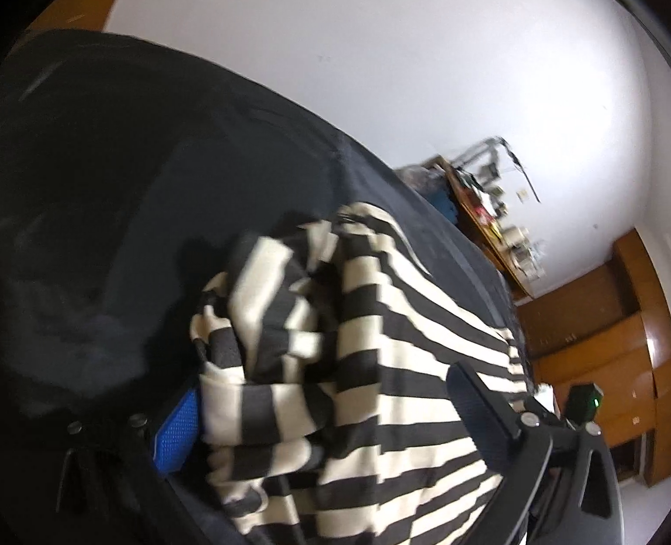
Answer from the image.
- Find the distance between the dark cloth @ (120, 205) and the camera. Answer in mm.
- About 98 mm.
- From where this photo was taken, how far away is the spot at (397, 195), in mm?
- About 320 mm.
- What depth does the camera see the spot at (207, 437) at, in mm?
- About 72 mm.
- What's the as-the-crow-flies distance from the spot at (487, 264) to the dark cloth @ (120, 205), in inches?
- About 23 in.
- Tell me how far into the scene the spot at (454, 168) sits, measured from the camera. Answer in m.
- About 1.54 m.
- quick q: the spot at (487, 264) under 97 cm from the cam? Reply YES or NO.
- YES.
